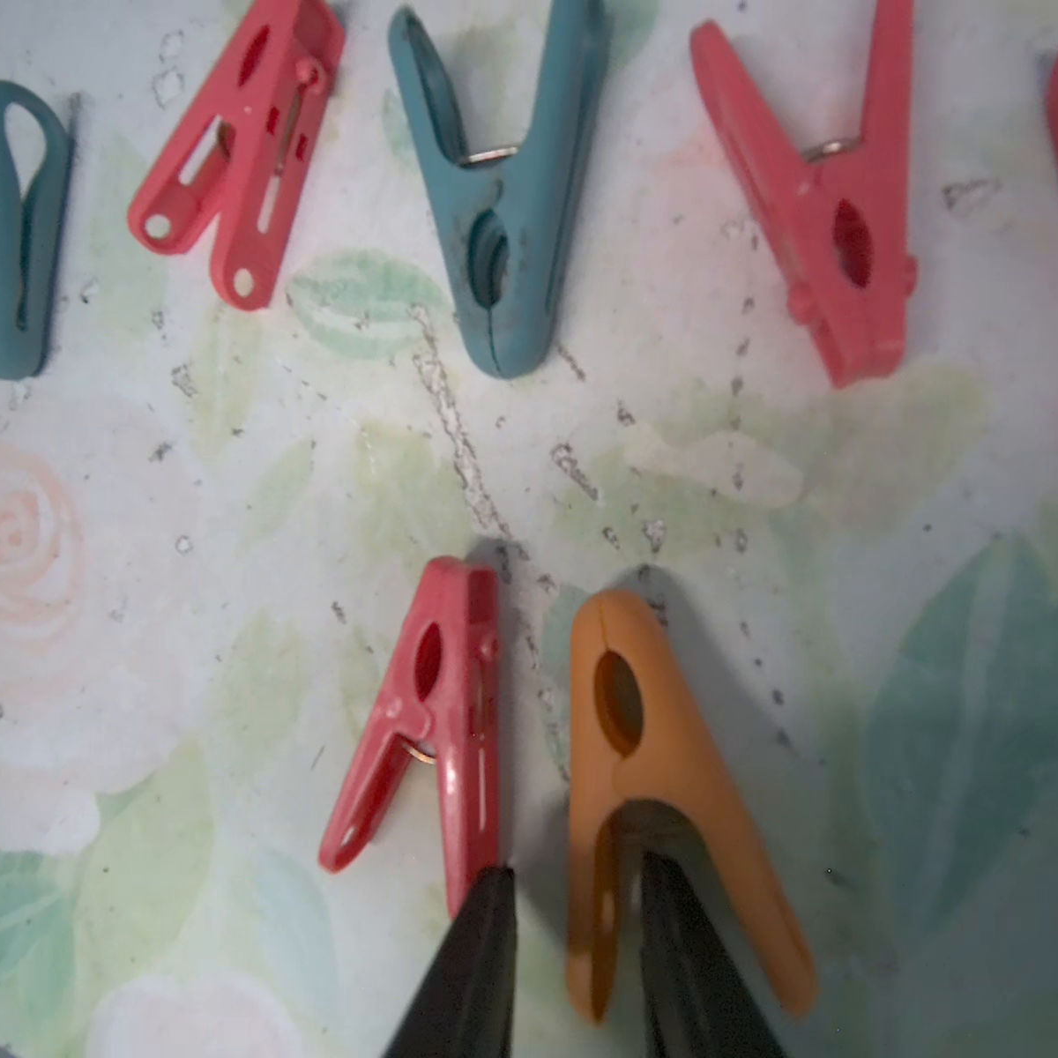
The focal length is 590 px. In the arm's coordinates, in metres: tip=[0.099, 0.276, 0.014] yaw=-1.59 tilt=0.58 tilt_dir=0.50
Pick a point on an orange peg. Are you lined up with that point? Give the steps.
Orange peg: at (662, 779)
Spot straight below the gripper: (566, 887)
Gap right in the image ≈ 0.018 m
Gap up in the image ≈ 0.020 m
Image right, in the arm's axes = (cos(yaw), sin(yaw)) = (cos(-1.59), sin(-1.59)) = (-0.019, -1.000)
Image up, in the arm's axes = (-sin(yaw), cos(yaw)) = (1.000, -0.019)
Move = gap right × image right + gap up × image up = 0.018 × (-0.019, -1.000) + 0.020 × (1.000, -0.019) = (0.020, -0.018) m
Goal = tip + move = (0.099, 0.276) + (0.020, -0.018) = (0.119, 0.258) m
Length of the move = √(0.020² + (-0.018)²) = 0.027 m
Lined up (within 0.02 m)? 0.027 ≥ 0.02, so no
